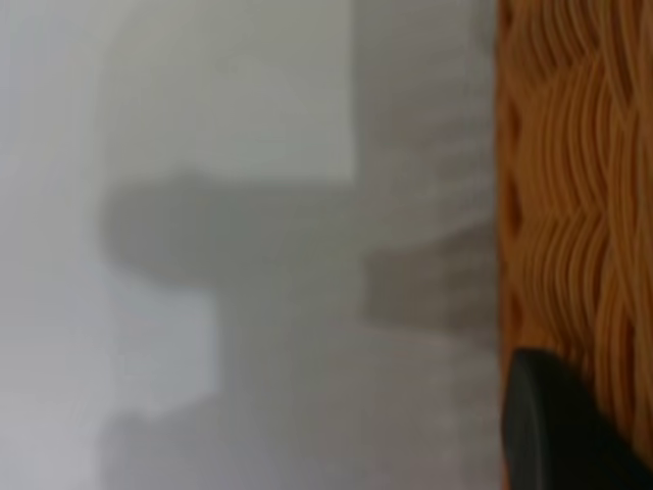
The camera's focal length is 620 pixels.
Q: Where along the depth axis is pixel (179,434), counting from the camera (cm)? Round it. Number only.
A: 20
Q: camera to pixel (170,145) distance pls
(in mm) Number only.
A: 201
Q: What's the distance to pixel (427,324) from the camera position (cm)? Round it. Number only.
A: 21
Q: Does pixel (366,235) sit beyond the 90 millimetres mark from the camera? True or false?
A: True.
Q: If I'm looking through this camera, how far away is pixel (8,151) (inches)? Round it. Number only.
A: 8
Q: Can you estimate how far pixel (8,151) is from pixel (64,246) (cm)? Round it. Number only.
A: 3
